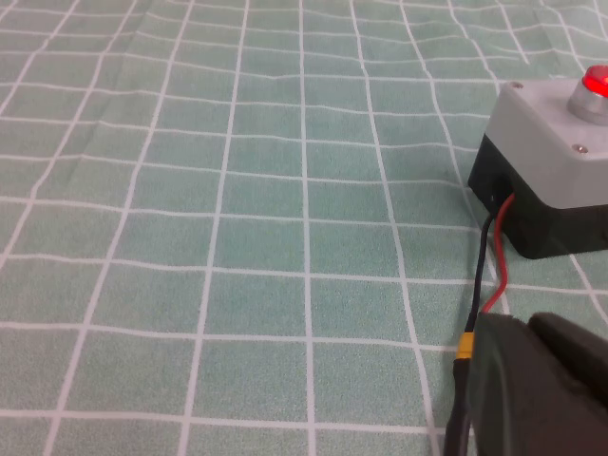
Where in the image can you see the button switch?
(596, 85)
From the camera, how far is the surface at (24, 196)?
The camera sees the surface at (24, 196) at a depth of 31.7 centimetres.
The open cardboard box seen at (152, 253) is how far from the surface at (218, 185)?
There isn't an open cardboard box in this view.
